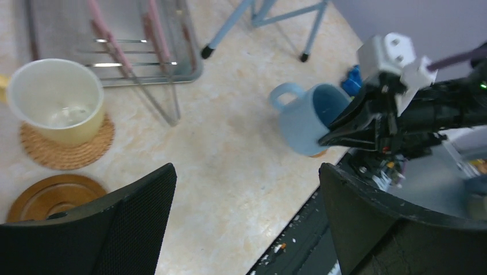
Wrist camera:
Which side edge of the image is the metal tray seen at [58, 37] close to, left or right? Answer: left
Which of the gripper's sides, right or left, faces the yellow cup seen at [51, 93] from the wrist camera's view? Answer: left
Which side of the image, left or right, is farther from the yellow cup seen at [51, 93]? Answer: right
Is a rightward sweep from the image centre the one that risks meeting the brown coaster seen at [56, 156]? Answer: no
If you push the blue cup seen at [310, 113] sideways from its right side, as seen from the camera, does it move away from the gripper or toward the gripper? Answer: toward the gripper
